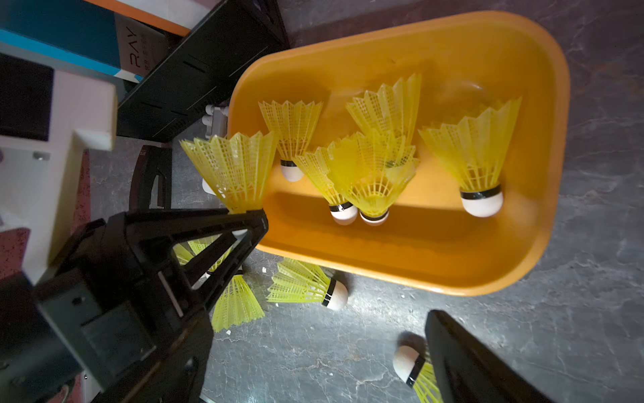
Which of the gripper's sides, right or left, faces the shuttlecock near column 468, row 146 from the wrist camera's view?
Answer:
right
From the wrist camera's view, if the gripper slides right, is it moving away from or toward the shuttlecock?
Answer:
toward
